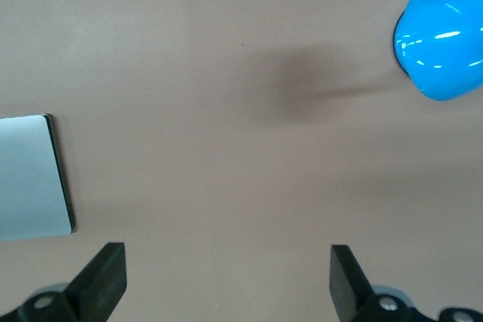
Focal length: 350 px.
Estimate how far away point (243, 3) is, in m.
0.54
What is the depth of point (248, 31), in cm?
55.0
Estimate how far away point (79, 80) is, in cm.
56.3
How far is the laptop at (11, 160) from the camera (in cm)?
60.5
